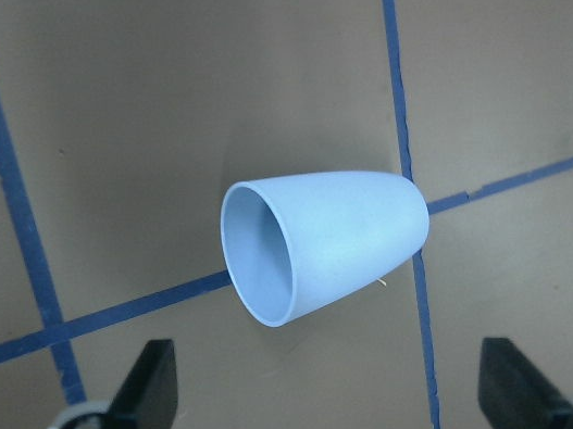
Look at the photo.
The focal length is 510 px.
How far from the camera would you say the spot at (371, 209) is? 0.268m
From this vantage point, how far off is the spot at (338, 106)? 0.327m
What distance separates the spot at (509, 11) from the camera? 0.383m
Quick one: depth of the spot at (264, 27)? 0.299m
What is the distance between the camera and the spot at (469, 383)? 0.412m
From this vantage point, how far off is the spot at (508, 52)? 0.388m
